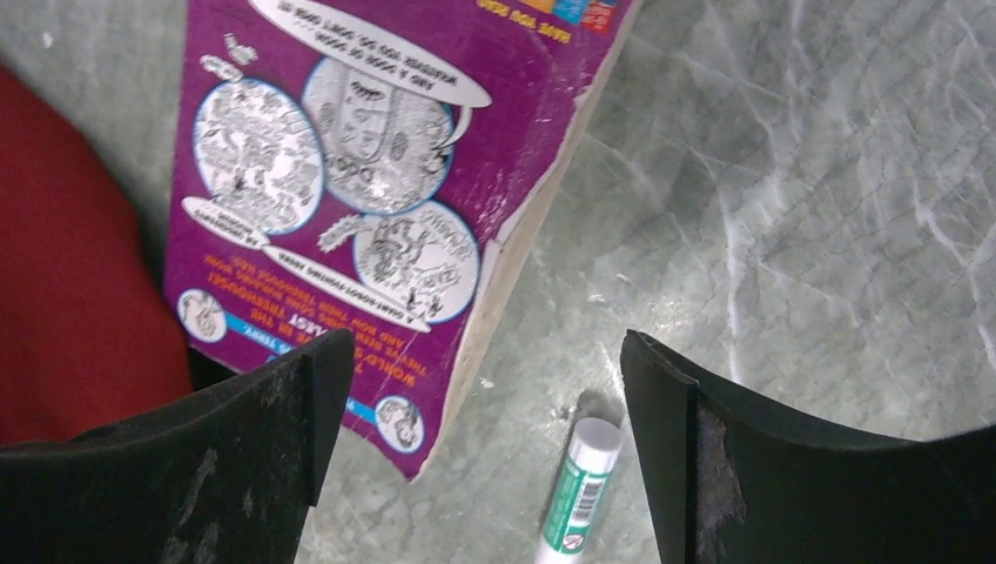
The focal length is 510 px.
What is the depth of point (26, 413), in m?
0.186
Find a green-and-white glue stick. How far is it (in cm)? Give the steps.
Location: (576, 488)
Opposite edges: (553, 485), (599, 500)
Size in the image = √((599 − 553)² + (500 − 485)²) = 48 px
True size ≈ 2.0 cm
Depth = focal length × true size ÷ size in the image = 510 × 2.0 ÷ 48 = 21.2 cm
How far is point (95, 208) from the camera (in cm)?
20.6
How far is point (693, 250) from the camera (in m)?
0.175
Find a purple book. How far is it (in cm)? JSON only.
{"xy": [352, 153], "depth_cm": 15.8}
